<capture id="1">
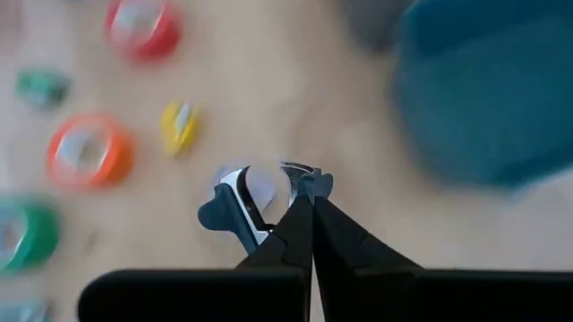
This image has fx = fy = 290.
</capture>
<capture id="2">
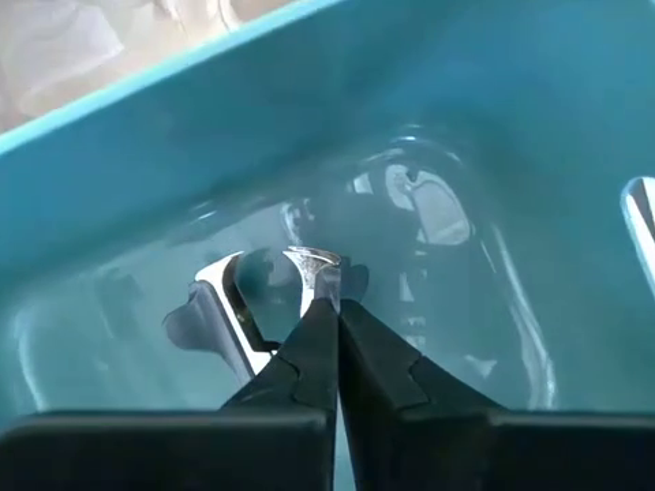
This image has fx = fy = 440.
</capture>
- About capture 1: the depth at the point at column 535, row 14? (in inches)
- 10.1 inches.
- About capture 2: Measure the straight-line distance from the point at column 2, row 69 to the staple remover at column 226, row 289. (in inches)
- 4.7 inches.
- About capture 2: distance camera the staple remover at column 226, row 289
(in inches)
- 5.1 inches.
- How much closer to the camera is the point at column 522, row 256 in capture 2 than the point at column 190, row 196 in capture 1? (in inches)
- 4.4 inches.
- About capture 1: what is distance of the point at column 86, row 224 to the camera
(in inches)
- 10.0 inches.
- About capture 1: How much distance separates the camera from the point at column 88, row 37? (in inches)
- 11.6 inches.
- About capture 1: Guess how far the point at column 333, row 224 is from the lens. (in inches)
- 3.2 inches.
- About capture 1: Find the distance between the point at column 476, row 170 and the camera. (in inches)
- 9.6 inches.
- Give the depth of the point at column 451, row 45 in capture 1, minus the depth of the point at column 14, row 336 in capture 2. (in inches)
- 4.3 inches.
